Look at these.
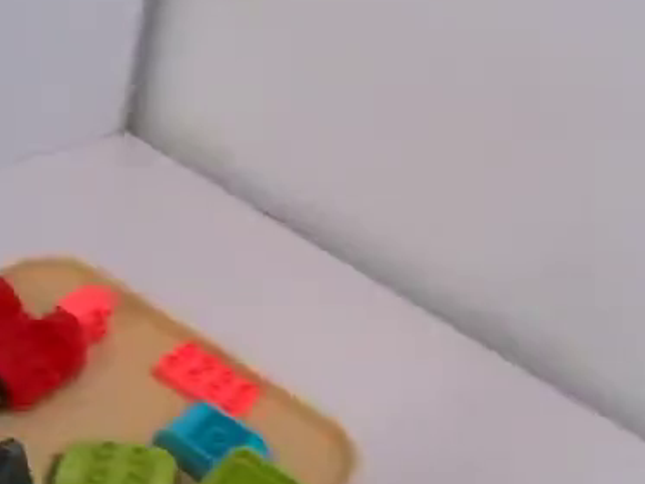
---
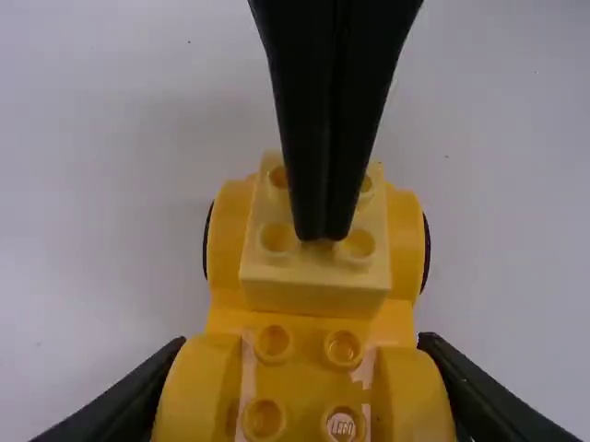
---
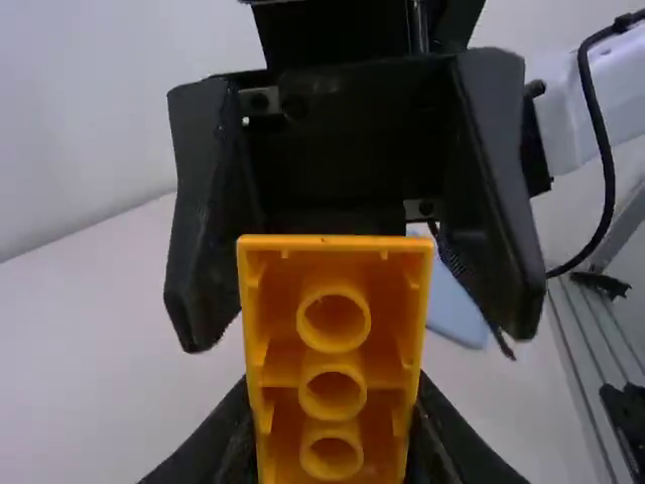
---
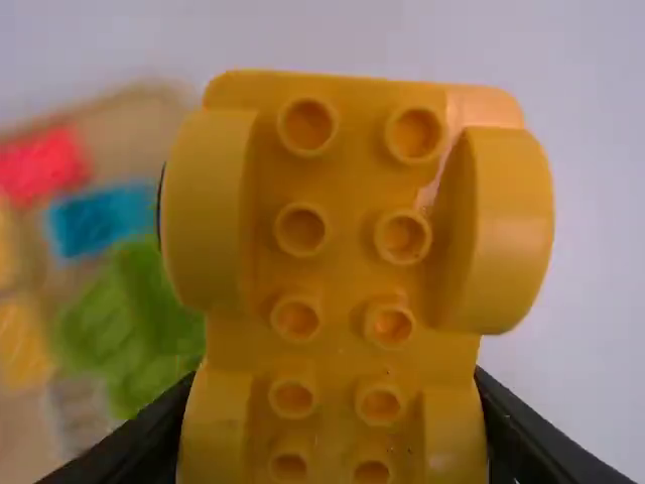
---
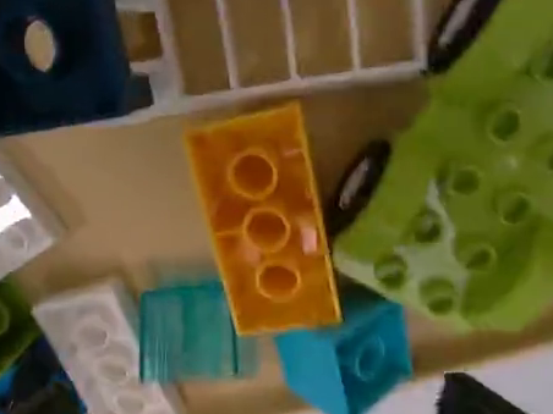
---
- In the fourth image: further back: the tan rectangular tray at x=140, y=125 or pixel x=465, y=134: The tan rectangular tray at x=140, y=125.
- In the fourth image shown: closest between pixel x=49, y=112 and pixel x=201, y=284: Pixel x=201, y=284.
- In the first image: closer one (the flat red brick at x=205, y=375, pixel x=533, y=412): The flat red brick at x=205, y=375.
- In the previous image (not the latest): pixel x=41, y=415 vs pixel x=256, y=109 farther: Pixel x=41, y=415.
